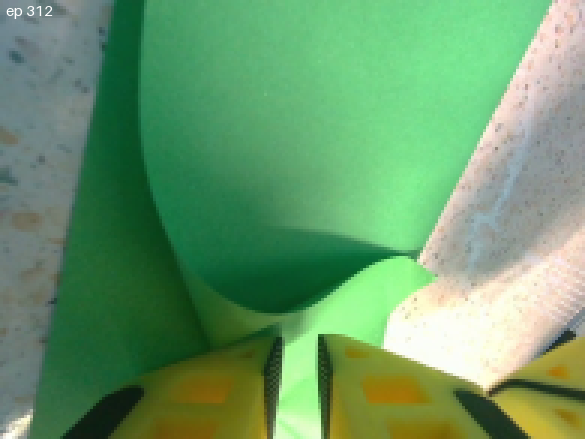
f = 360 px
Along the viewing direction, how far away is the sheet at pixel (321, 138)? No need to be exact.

The depth is 7cm.

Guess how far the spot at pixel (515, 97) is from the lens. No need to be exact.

11cm or so.

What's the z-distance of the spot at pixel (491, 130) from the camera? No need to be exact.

It's 11cm away.

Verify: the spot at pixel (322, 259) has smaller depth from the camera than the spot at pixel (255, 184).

no

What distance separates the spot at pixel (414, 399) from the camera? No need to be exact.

Somewhere near 6cm.

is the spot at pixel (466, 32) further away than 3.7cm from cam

yes

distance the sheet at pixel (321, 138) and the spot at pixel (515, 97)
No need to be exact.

Estimated: 8cm.

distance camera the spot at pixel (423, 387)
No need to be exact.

The camera is 6cm from the spot at pixel (423, 387).

